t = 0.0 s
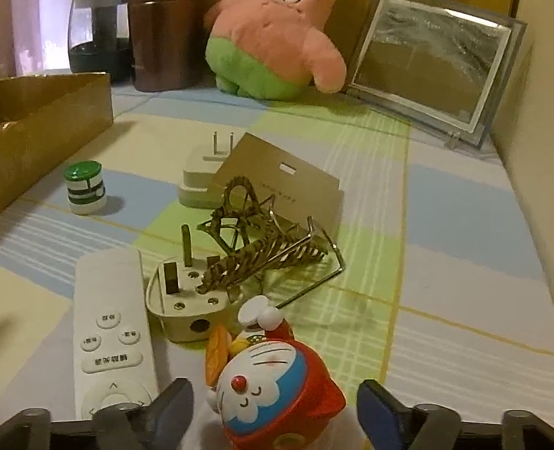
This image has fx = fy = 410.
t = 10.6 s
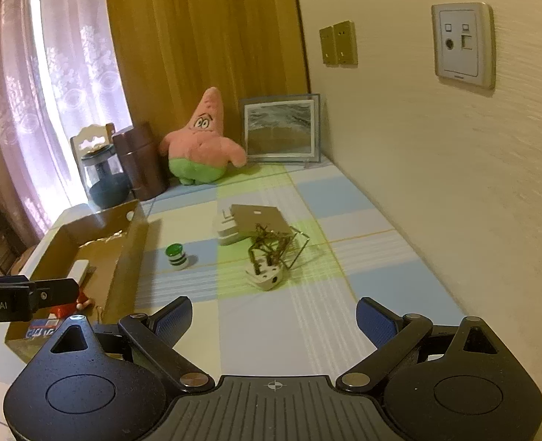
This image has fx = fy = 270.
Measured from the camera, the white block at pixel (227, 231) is 453mm away.
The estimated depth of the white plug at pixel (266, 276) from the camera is 357mm.
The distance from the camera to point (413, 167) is 342mm.
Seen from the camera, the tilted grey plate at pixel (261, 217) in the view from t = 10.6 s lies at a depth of 475mm.
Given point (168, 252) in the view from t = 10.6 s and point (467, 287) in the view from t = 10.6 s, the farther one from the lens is point (168, 252) in the view from t = 10.6 s.
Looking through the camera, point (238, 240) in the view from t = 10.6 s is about 462mm away.
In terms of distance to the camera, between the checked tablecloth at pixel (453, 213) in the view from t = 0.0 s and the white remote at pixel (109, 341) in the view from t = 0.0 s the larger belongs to the checked tablecloth.
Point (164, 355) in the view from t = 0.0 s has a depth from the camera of 194mm.
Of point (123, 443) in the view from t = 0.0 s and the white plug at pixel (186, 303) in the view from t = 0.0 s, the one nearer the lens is point (123, 443) in the view from t = 0.0 s.
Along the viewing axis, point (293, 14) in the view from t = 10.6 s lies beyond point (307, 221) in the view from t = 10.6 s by 110mm.
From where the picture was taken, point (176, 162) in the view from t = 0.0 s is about 376mm away.
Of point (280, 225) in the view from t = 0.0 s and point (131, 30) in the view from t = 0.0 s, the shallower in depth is point (280, 225) in the view from t = 0.0 s.
